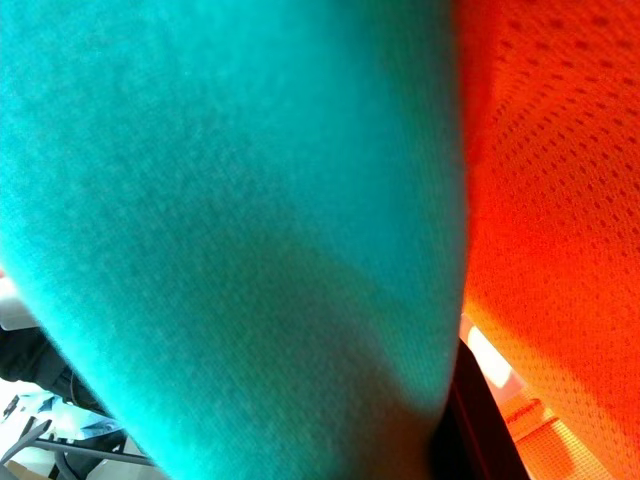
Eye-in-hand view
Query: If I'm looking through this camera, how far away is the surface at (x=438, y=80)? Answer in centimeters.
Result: Estimated at 5.5 cm.
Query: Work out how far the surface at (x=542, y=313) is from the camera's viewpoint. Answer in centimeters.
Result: 10.9 cm from the camera.
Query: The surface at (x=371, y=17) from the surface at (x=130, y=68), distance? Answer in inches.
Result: About 1.2 in.
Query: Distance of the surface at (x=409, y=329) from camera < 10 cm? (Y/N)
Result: Y.
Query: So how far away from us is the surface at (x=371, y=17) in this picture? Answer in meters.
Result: The depth is 0.048 m.
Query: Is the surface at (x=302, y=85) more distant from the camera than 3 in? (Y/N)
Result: N.
